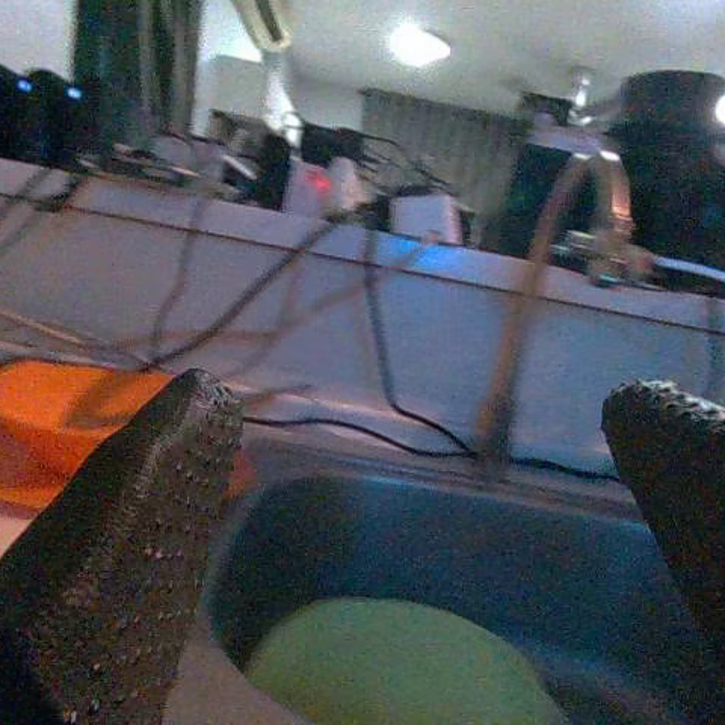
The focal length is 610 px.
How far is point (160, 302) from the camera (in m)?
0.653
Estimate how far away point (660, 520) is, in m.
0.090
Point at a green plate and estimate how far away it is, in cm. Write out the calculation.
Pixel: (402, 665)
Opposite edges: (251, 661), (529, 661)
Apparent size = 529 - 251 = 278 px
Real size ≈ 21.5 cm
Distance = focal length × real size / apparent size = 610 × 21.5 / 278 = 47.2 cm
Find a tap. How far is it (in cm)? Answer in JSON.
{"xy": [612, 197], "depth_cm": 45.1}
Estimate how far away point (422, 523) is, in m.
0.613
